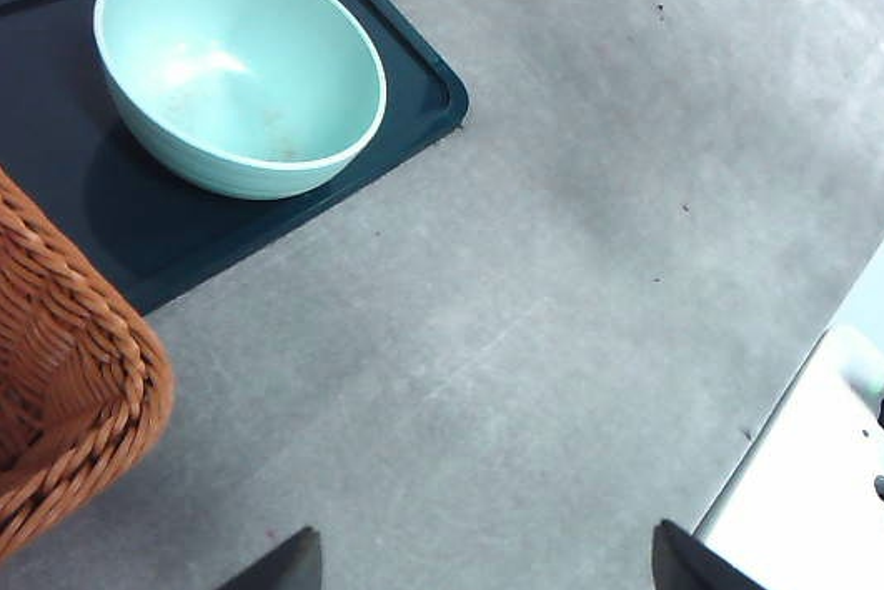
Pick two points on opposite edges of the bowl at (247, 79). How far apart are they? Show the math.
Physical span: about 11.8 cm
Opposite edges: (107, 81), (385, 81)
Apparent span = 385 - 107 = 278 px
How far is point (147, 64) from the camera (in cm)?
34.8
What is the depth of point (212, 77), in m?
0.375
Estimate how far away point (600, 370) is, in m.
0.418
